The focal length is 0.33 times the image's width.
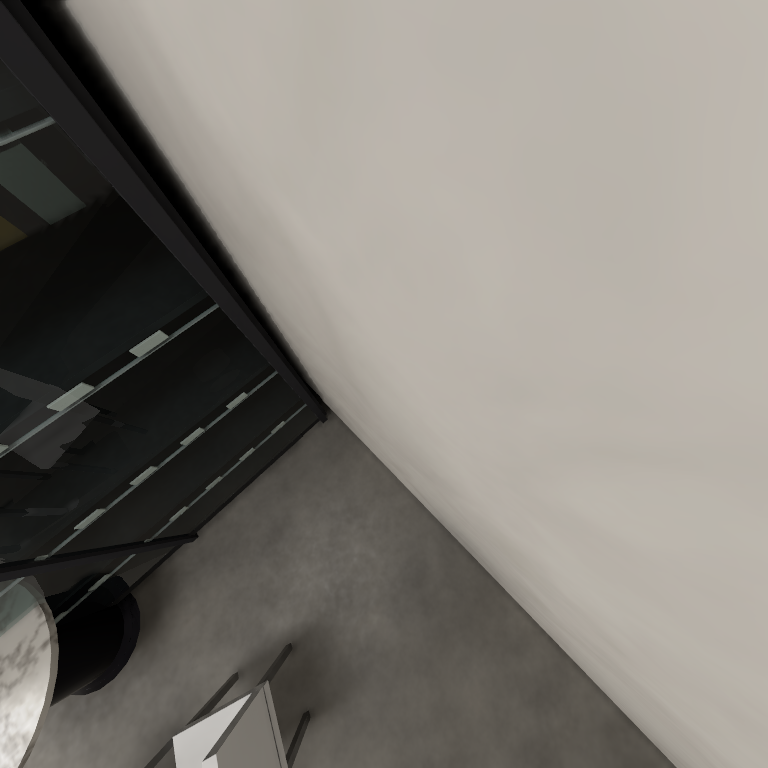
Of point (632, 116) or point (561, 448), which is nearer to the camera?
point (632, 116)

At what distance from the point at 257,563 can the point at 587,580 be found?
82.74 inches

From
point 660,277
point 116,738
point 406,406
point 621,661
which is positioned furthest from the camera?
point 116,738

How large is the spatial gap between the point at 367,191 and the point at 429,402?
11.84 inches

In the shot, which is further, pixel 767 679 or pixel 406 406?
pixel 406 406

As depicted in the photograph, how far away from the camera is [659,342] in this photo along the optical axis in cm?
14.0

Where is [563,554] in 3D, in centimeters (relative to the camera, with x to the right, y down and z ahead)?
(29.8, 28.3, 47.4)

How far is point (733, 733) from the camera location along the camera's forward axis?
1.507 ft

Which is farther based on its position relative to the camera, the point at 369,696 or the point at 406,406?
the point at 369,696

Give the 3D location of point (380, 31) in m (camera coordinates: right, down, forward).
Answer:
(-0.002, -0.168, 0.136)

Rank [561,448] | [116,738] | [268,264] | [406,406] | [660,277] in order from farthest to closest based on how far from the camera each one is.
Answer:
1. [116,738]
2. [268,264]
3. [406,406]
4. [561,448]
5. [660,277]

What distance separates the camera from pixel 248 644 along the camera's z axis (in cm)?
178.3

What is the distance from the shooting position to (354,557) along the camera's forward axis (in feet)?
6.387

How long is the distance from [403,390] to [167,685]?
255.0 cm

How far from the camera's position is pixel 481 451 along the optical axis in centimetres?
42.7

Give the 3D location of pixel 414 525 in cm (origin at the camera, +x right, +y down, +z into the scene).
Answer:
(21.5, 99.6, 201.2)

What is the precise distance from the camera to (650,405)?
16.7 cm

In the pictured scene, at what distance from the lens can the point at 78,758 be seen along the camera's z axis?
1.608 metres

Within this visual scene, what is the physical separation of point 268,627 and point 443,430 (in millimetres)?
2141

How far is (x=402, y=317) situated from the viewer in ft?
1.049

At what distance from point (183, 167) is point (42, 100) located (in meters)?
0.183

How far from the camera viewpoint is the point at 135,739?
1.632 metres

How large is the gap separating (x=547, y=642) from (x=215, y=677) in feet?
6.657
